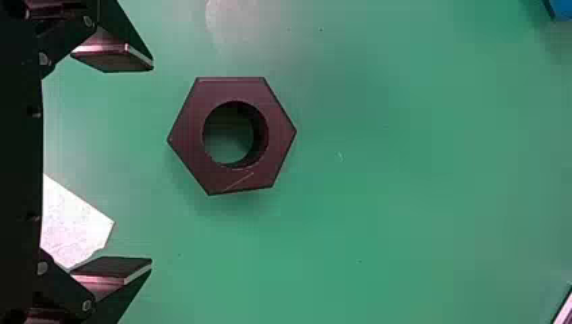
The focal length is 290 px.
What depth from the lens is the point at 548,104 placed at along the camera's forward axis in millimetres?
418

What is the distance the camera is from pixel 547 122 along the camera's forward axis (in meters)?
0.42

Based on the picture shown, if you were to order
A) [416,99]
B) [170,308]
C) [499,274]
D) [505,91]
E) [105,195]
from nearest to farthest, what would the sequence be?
[105,195], [170,308], [416,99], [505,91], [499,274]

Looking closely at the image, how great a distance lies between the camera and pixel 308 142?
294 millimetres

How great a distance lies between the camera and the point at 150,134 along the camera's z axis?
248 millimetres

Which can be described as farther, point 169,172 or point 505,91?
point 505,91

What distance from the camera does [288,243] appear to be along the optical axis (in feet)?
0.98

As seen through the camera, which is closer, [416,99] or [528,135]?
[416,99]

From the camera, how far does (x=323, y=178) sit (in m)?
0.30

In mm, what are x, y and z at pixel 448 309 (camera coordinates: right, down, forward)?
(217, 196, 389)

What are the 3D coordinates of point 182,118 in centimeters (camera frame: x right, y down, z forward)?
(-7.4, -3.3, 20.6)

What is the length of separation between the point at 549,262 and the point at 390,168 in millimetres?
354

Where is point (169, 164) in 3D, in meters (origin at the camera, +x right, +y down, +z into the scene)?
(-0.104, -0.001, 0.255)

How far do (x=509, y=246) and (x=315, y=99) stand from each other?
370 mm

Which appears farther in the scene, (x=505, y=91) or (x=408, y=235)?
(x=505, y=91)

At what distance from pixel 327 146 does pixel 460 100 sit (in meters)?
0.19

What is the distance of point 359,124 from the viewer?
31.2 cm

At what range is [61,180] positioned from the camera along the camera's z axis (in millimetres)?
229

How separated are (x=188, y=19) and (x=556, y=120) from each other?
0.52 meters

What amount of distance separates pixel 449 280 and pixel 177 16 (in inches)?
17.26

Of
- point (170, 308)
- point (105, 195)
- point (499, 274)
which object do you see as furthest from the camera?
point (499, 274)

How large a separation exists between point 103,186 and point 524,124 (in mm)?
518

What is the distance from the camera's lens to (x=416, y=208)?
35.1 centimetres
